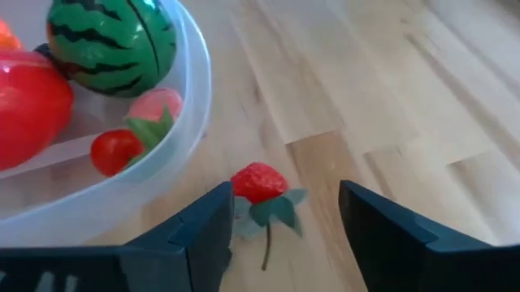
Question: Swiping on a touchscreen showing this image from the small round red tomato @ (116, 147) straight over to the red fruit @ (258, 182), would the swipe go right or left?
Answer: right

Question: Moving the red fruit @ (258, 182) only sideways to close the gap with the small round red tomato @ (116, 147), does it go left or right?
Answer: left

